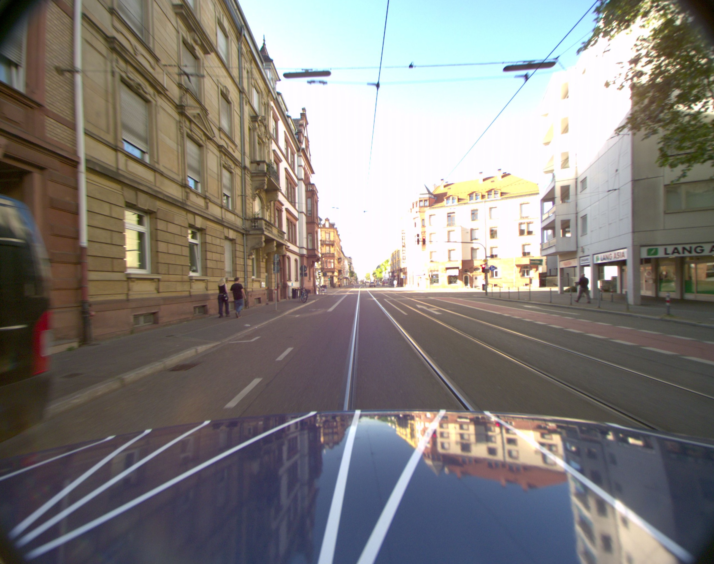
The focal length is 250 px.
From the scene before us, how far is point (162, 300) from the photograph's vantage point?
8.73 metres

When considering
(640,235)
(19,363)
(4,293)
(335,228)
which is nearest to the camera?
(4,293)

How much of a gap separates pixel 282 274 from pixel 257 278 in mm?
5333

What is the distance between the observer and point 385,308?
15.2 meters

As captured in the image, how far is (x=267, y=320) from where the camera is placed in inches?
454

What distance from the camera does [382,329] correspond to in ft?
28.4

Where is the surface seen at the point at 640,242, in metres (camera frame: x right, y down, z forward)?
(14.99, -2.27, 13.33)

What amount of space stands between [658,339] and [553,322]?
2.91 m

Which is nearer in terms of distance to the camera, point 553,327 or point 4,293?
point 4,293

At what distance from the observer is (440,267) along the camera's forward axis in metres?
48.0

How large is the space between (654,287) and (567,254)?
19.1 feet

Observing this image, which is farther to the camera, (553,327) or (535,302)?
(535,302)

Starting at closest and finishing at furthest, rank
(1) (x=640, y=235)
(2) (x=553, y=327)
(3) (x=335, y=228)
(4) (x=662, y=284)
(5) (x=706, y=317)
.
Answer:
(2) (x=553, y=327) → (5) (x=706, y=317) → (1) (x=640, y=235) → (4) (x=662, y=284) → (3) (x=335, y=228)

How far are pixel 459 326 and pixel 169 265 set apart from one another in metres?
10.7

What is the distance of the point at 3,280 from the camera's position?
208 centimetres

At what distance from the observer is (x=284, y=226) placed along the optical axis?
2284 centimetres

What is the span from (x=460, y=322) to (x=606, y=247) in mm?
13978

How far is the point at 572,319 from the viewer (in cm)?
1039

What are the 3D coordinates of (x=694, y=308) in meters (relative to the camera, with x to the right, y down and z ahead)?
(16.32, 1.16, 12.19)

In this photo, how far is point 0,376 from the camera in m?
2.04

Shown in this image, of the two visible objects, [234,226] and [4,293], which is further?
[234,226]

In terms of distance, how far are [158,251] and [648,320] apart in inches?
726

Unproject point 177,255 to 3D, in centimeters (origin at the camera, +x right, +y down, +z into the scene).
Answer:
(-685, -112, 950)
